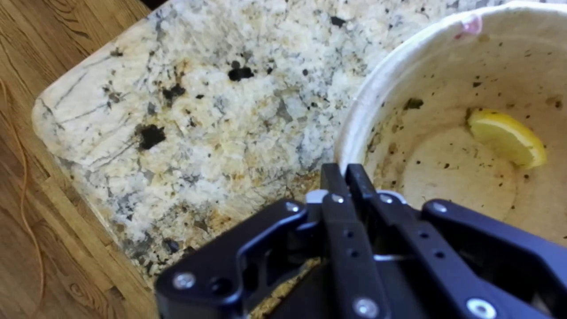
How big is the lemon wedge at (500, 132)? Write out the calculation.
Actual size ≈ 5.6 cm
Edge pixels: (469, 112), (544, 162)
Size in pixels = √((544 − 469)² + (162 − 112)²) = 90 px
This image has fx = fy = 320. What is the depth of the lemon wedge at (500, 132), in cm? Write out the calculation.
Distance = focal length × actual size ÷ size in pixels = 320 × 5.6 ÷ 90 = 19.9 cm
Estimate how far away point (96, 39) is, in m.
1.117
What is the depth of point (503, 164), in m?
0.220
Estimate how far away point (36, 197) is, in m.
1.175
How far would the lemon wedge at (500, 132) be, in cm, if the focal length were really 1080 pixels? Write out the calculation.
Distance = focal length × actual size ÷ size in pixels = 1080 × 5.6 ÷ 90 = 67.2 cm
